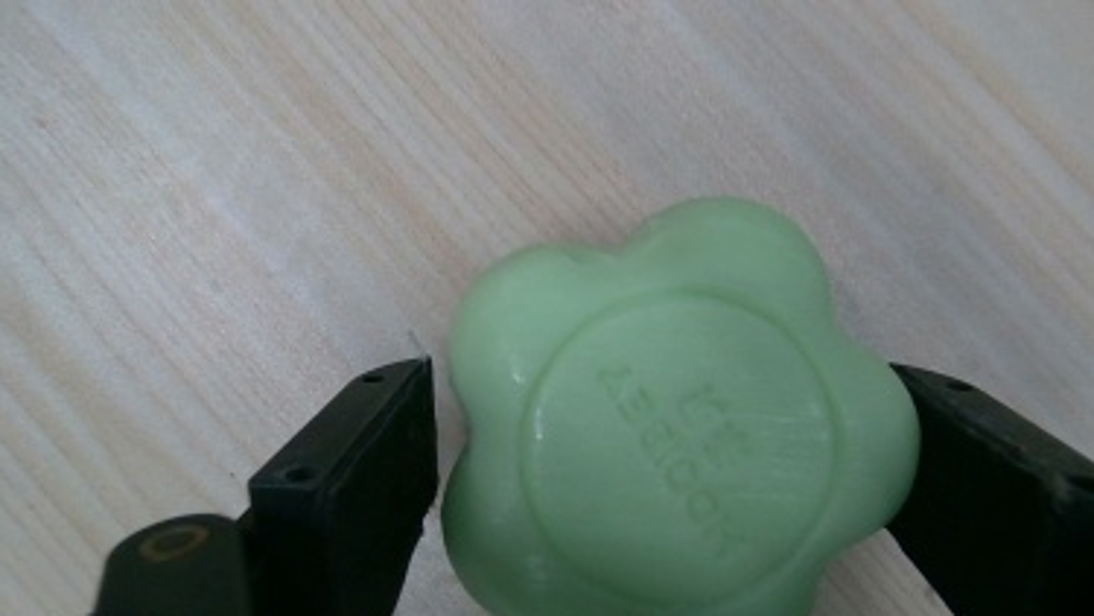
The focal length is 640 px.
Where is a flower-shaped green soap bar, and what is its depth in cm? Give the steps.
Location: (692, 451)
Edge pixels: (471, 427), (914, 451)
Size in the image = sqrt((914 - 471)^2 + (451 - 427)^2) = 444 px
True size ≈ 5.2 cm
Distance from the camera = focal length * true size / size in the image = 640 * 5.2 / 444 = 7.5 cm
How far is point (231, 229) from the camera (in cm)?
11.0
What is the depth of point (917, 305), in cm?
11.5
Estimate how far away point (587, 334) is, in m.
0.07
